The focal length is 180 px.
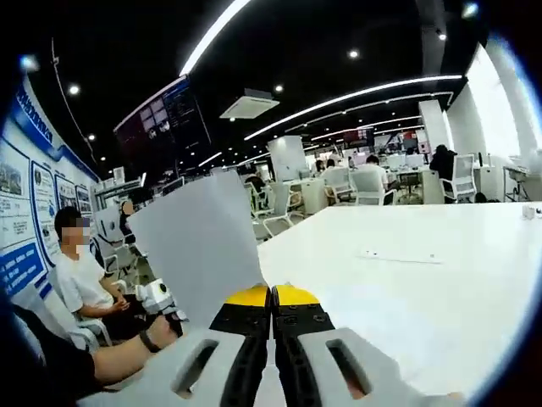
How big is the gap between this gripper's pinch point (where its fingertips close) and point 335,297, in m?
0.319

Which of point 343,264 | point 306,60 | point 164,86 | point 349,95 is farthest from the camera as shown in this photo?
point 349,95

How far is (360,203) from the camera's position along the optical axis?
2.350 m

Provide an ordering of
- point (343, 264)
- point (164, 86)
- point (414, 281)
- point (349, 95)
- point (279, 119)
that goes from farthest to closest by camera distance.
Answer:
1. point (279, 119)
2. point (349, 95)
3. point (164, 86)
4. point (343, 264)
5. point (414, 281)

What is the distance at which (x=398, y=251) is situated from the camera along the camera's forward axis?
0.451m

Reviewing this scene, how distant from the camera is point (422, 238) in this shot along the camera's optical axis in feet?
1.490

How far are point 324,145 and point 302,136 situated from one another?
0.721 m

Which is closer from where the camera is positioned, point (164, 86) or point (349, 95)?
point (164, 86)

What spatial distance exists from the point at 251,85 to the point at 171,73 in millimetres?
1486

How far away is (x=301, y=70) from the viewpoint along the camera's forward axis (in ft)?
8.018

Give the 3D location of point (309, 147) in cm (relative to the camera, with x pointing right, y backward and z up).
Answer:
(114.8, -505.6, 172.8)

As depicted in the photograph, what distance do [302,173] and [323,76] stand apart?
2648 mm

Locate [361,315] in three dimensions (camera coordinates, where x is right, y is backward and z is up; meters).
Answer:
(0.185, -0.282, -0.224)

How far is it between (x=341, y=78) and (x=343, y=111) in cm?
193.4

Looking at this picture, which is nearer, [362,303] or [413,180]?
[362,303]

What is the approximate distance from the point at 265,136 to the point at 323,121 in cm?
185.2

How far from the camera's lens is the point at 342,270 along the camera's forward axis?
46.5 cm

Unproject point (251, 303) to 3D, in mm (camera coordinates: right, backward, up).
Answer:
(-11, -89, -55)

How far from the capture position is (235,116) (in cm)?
338.7

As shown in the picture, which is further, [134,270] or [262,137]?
[262,137]

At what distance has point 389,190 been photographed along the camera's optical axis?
208.0cm

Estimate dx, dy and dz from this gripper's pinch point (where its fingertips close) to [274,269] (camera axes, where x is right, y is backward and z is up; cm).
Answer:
(0.1, -44.0, -15.5)

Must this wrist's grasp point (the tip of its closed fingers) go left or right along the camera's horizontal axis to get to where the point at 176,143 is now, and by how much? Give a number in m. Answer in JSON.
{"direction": "left", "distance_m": 0.454}

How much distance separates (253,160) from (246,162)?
22.1 centimetres

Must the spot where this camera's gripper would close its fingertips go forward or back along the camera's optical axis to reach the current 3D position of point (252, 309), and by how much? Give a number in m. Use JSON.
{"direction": "back", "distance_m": 0.044}

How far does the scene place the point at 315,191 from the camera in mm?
3691

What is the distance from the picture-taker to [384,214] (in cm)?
78.1
